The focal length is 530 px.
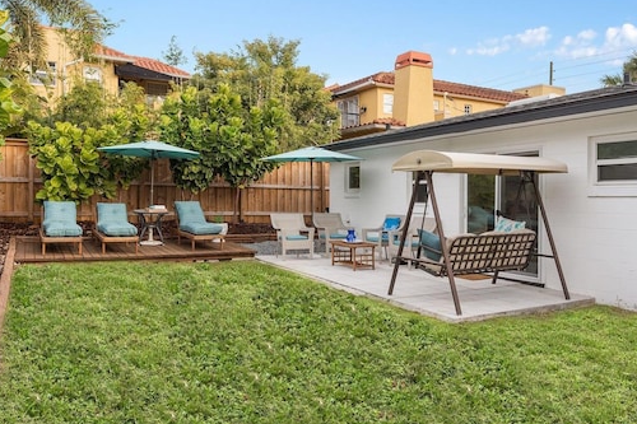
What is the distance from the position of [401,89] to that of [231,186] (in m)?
8.81

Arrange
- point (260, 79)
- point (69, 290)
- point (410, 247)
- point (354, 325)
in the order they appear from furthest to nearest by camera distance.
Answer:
point (260, 79) > point (410, 247) > point (69, 290) > point (354, 325)

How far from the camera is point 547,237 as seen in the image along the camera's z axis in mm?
7921

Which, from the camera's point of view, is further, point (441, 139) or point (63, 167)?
point (63, 167)

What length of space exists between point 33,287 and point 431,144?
7183 mm

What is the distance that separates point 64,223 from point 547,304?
8776 millimetres

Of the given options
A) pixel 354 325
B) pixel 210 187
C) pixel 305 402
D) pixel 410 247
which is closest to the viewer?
pixel 305 402

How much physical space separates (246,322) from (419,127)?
19.6ft

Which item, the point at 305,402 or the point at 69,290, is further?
the point at 69,290

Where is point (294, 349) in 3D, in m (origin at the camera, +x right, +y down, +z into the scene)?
(-0.22, 1.31, 5.11)

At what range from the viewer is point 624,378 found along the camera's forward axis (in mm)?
4301

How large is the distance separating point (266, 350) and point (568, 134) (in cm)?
549

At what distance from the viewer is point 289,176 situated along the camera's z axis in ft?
53.4

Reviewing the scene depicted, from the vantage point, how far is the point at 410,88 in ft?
65.6

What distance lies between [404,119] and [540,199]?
13.0 m

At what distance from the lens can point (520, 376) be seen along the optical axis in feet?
14.2

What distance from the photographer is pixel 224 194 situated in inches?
604

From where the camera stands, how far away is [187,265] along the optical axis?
9.87 metres

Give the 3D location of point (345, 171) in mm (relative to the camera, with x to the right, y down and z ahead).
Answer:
(745, -1101, 14302)

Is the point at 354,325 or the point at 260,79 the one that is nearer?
the point at 354,325

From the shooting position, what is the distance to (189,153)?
1204 centimetres

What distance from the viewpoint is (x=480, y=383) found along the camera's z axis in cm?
422

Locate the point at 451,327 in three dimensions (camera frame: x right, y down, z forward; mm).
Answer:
(1444, 1255, 5715)
